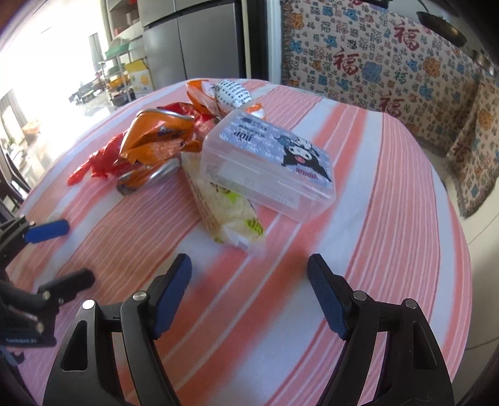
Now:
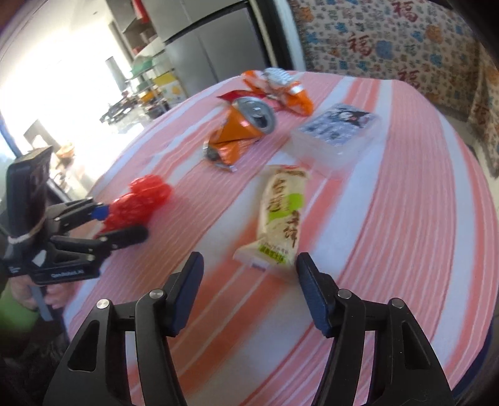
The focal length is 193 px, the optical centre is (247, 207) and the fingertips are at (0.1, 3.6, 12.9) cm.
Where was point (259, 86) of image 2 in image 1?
[205, 104]
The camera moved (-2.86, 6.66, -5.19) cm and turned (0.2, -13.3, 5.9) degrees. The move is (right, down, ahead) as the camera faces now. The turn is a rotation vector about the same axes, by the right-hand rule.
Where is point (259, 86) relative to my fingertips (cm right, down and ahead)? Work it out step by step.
Match in image 1: (205, 104)
Lens distortion: too large to triangulate
Depth ~ 22.5 cm
Right of the camera ~ 1.7 cm
Down from the camera ~ -16.4 cm
Offset = (right, down, depth) - fingertips = (1.7, -16.4, 22.5) - (0.1, 3.6, 12.9) = (1.6, -20.0, 9.6) cm
Between the fingers? no
